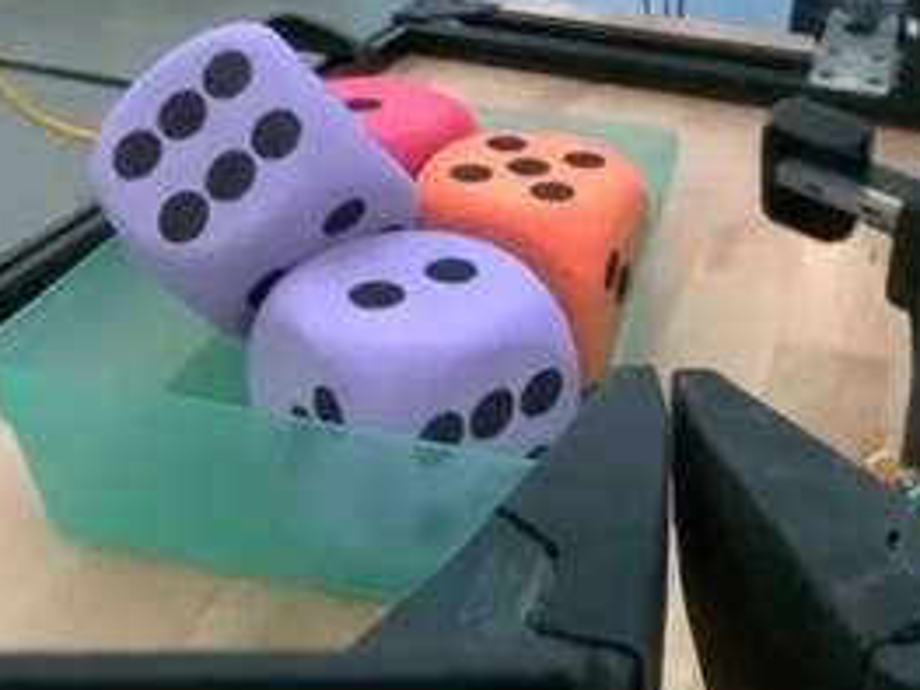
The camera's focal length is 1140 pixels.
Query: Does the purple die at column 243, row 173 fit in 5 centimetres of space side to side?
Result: no
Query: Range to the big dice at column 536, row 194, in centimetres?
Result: 41.9 centimetres
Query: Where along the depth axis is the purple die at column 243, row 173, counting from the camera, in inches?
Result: 13.7 inches
